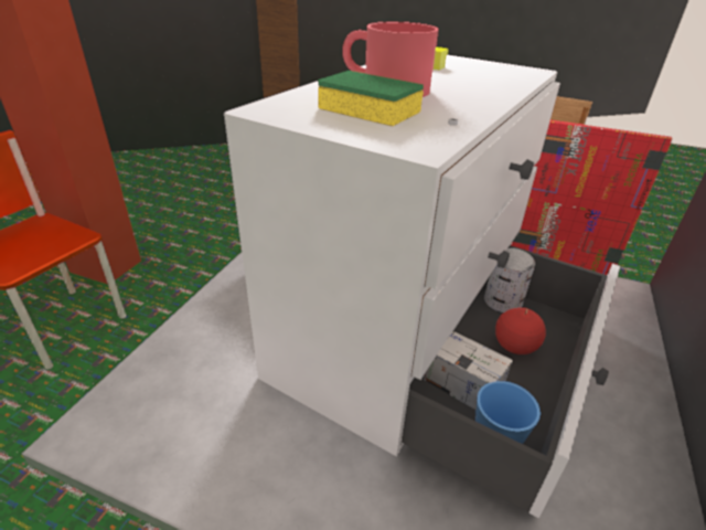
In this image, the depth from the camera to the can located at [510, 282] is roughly 86.5 centimeters.
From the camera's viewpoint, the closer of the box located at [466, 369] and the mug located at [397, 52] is the mug.
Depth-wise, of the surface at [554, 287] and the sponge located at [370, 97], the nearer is the sponge located at [370, 97].
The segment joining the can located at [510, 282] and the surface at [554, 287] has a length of 11.1 centimeters.
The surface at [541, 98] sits 66.2 centimeters from the camera.
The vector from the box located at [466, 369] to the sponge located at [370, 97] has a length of 41.8 centimeters.
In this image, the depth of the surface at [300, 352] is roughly 67.0 centimeters.
